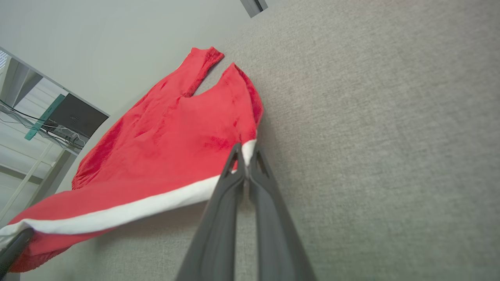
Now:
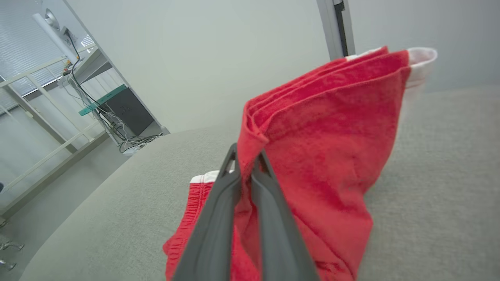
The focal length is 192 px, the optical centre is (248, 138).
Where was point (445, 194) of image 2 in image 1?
[285, 37]
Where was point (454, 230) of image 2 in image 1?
[286, 52]
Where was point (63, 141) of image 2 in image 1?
[23, 175]
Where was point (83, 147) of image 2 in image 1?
[48, 174]
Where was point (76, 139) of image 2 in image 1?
[37, 169]
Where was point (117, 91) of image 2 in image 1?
[56, 103]
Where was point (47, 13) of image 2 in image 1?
out of view
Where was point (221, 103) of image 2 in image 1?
[157, 71]
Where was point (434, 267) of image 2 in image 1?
[272, 77]
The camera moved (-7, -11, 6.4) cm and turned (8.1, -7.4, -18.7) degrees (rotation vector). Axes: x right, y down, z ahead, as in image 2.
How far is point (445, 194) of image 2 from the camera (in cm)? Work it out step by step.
Match in image 1: (285, 37)
Lens distortion: too large to triangulate
Depth by eye: about 15.8 cm
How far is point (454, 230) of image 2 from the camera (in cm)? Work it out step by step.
Match in image 1: (286, 52)
Lens distortion: too large to triangulate
Depth by eye: about 13.6 cm
